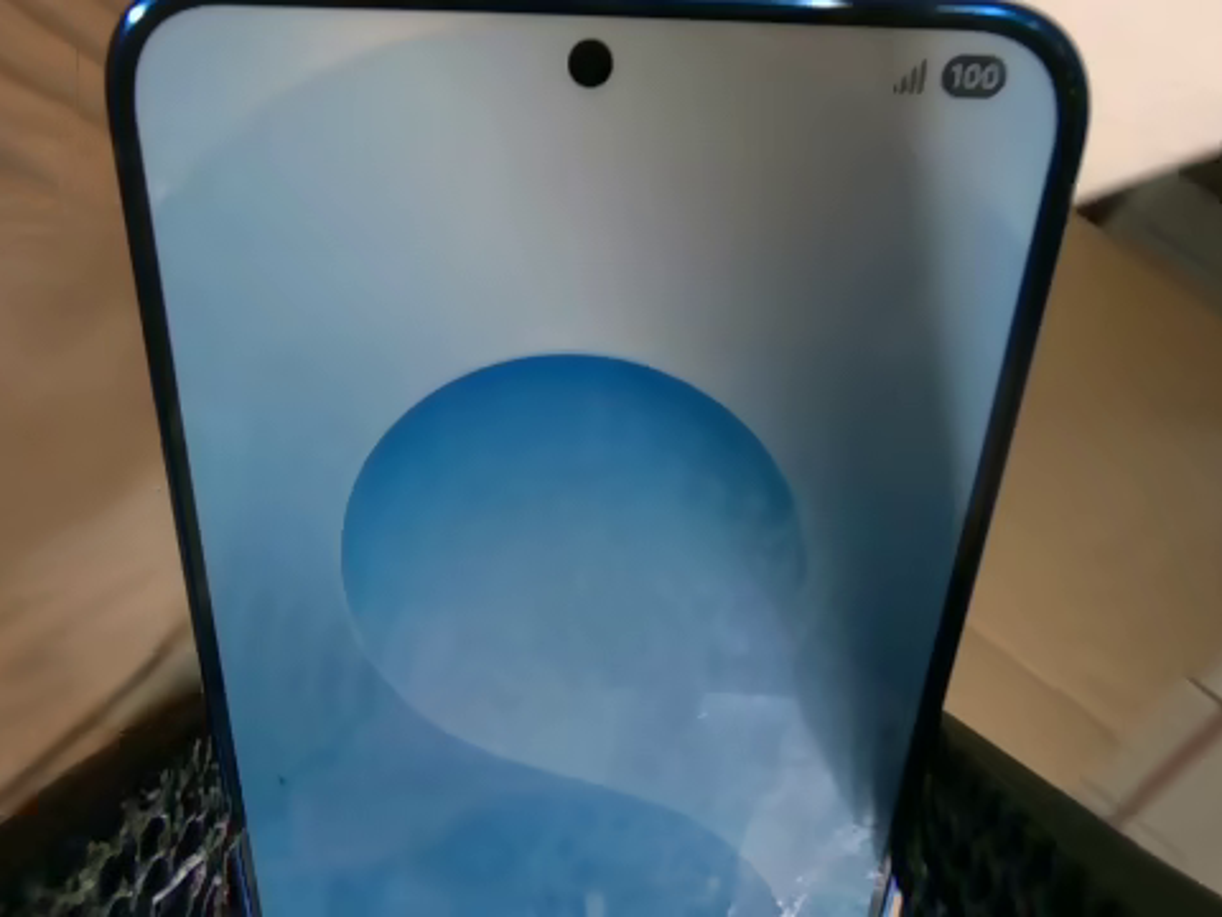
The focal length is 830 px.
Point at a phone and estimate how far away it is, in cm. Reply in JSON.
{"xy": [594, 263], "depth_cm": 6.8}
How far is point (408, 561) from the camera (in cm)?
7.8
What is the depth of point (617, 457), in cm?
7.3
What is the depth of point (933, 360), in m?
0.07
